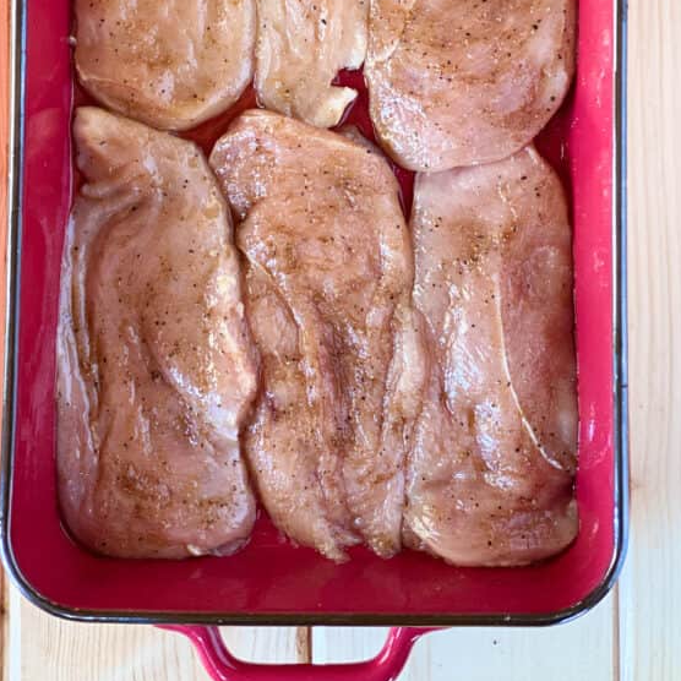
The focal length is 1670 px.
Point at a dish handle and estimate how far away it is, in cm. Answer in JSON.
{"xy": [300, 673], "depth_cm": 60.4}
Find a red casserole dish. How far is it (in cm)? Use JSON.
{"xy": [582, 131], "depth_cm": 63.2}
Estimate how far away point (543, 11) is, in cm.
63.2
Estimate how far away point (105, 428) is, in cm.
63.9
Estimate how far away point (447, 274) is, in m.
0.644
